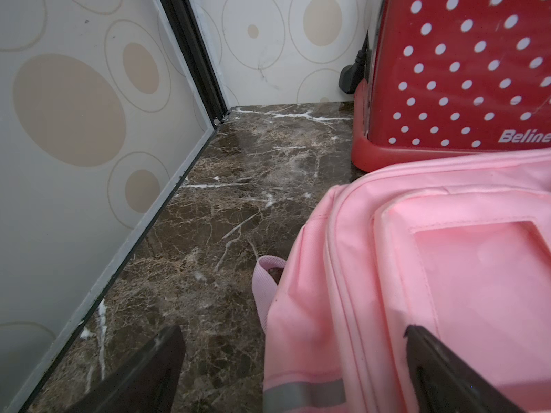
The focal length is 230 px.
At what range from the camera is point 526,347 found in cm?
9.4

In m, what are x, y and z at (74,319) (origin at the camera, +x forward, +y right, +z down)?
(0.263, -0.213, 0.112)

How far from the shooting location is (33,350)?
0.769 ft

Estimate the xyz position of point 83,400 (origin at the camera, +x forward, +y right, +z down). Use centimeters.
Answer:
(6.4, -5.0, 4.7)

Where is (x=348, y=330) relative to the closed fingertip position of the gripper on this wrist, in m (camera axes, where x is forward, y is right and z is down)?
(0.006, 0.025, 0.001)

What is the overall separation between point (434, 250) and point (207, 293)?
175 millimetres

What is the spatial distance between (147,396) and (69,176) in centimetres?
26.5

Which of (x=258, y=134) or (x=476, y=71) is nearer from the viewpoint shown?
(x=476, y=71)

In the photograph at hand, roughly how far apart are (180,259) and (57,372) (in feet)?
0.362

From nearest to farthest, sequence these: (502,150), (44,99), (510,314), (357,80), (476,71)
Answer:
1. (510,314)
2. (476,71)
3. (502,150)
4. (44,99)
5. (357,80)

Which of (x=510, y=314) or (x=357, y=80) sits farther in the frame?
(x=357, y=80)

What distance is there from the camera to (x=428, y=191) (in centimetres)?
12.6

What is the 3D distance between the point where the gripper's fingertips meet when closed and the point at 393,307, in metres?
0.046

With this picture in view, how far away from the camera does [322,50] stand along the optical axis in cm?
36.4

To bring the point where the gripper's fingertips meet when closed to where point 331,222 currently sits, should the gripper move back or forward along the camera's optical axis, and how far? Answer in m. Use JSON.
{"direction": "forward", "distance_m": 0.038}

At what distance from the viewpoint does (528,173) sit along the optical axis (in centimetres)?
14.7

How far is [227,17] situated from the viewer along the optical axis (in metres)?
0.374

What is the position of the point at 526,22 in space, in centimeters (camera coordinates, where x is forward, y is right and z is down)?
(13.1, 15.7, -10.8)

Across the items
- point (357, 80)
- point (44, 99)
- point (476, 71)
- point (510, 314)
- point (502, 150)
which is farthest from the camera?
point (357, 80)

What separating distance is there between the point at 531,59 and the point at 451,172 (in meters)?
0.086

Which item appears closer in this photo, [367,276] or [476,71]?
[367,276]

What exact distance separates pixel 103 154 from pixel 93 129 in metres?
0.027

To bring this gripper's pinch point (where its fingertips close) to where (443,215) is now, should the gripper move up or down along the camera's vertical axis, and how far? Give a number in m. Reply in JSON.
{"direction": "up", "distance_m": 0.045}

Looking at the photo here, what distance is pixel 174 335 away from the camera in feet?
0.303

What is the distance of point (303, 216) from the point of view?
23.7cm

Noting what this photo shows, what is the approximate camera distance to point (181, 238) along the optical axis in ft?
0.824

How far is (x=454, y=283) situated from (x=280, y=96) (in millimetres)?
403
